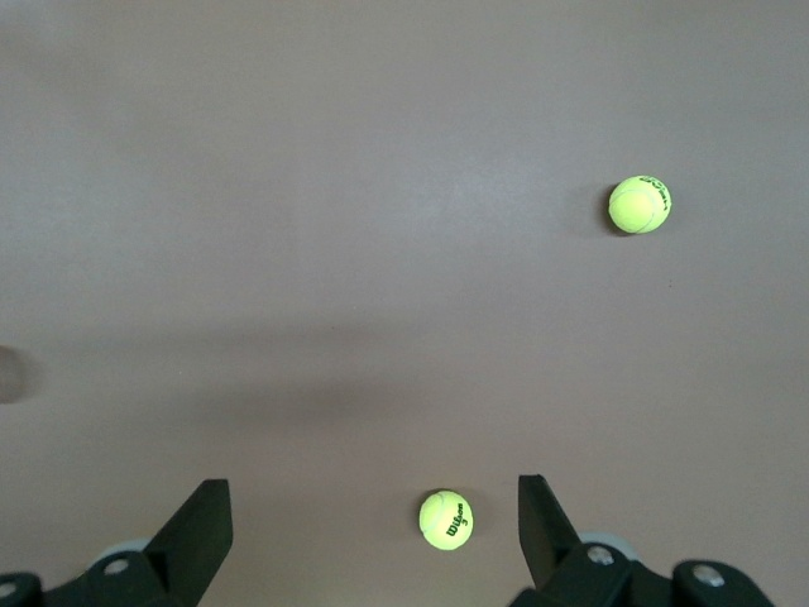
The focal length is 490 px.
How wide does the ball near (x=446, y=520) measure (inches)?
Roughly 2.7 inches
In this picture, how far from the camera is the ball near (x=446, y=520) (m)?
Roughly 0.599 meters
